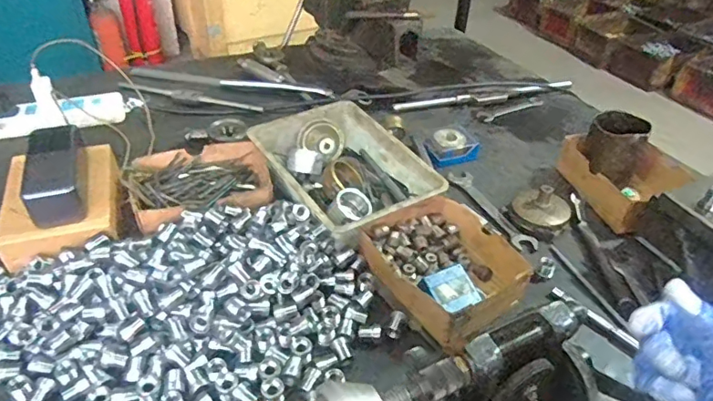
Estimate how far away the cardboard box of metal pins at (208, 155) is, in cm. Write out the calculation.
Opposite edges: (128, 199), (267, 164)
Physical span ~ 18.9 cm
Span in pixels = sqrt((267 - 128)**2 + (199 - 164)**2) = 143 px
Focal length ~ 510 px
Distance from the camera = focal length * physical span / span in pixels = 510 * 18.9 / 143 = 67.4 cm
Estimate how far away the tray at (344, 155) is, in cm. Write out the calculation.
Opposite edges: (247, 132), (448, 185)
Physical span ~ 28.2 cm
Span in pixels = sqrt((448 - 247)**2 + (185 - 132)**2) = 208 px
Distance from the camera = focal length * physical span / span in pixels = 510 * 28.2 / 208 = 69.1 cm
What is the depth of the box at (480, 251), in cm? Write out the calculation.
Opposite edges: (389, 213), (495, 320)
Physical span ~ 17.6 cm
Span in pixels = sqrt((495 - 389)**2 + (320 - 213)**2) = 151 px
Distance from the camera = focal length * physical span / span in pixels = 510 * 17.6 / 151 = 59.4 cm
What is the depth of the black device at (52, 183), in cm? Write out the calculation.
Opposite edges: (49, 128), (52, 227)
Physical span ~ 11.6 cm
Span in pixels = sqrt((52 - 49)**2 + (227 - 128)**2) = 99 px
Distance from the camera = focal length * physical span / span in pixels = 510 * 11.6 / 99 = 59.8 cm
